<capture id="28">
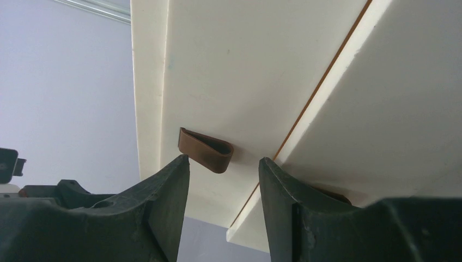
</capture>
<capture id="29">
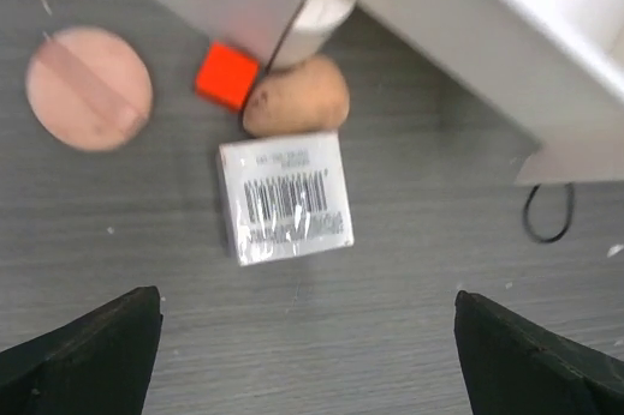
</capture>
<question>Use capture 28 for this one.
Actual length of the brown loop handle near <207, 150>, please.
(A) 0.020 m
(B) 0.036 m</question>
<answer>(B) 0.036 m</answer>
